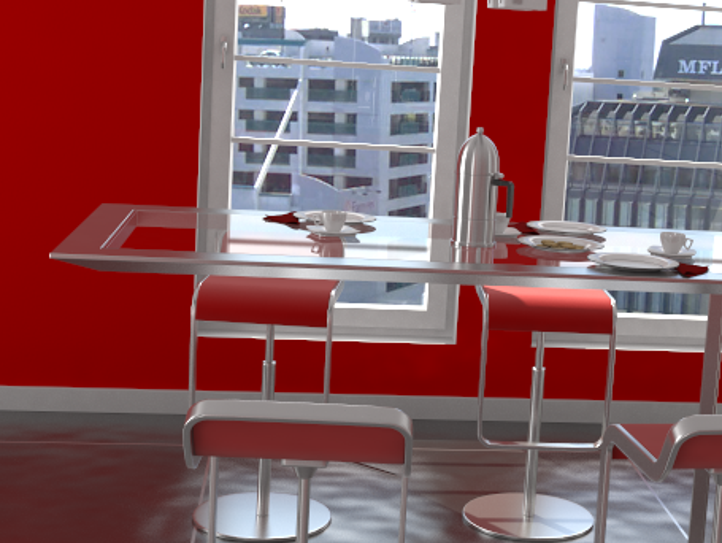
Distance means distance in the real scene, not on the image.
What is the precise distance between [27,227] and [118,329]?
1.63 ft

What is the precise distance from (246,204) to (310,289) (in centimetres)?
141

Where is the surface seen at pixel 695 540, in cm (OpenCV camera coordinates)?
(95, 77, 396)

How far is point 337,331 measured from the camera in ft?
18.4

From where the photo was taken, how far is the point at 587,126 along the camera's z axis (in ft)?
18.0

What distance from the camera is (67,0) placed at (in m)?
5.20

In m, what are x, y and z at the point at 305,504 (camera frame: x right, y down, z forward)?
(-0.10, 0.45, 2.75)

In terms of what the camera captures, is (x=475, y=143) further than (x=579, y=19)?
No

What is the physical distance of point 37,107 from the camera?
5266mm

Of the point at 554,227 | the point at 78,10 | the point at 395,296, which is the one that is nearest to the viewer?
the point at 554,227

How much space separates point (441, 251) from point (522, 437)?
218cm

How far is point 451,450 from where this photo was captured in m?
5.14

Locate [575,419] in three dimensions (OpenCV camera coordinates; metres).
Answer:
(0.85, 0.59, 5.55)

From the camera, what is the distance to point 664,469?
100 inches

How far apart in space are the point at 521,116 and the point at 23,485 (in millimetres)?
2213

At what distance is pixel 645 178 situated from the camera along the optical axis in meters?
5.53

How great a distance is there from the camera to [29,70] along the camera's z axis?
5.24 m

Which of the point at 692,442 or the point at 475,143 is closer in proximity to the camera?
the point at 692,442

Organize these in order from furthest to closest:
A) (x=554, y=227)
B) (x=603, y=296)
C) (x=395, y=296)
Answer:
(x=395, y=296) > (x=603, y=296) > (x=554, y=227)

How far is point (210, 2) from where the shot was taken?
211 inches

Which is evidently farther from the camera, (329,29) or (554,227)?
(329,29)

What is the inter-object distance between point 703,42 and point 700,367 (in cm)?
130

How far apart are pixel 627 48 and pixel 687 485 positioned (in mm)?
1735
